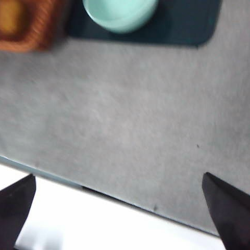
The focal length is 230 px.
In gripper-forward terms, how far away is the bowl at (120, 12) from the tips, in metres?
0.345 m

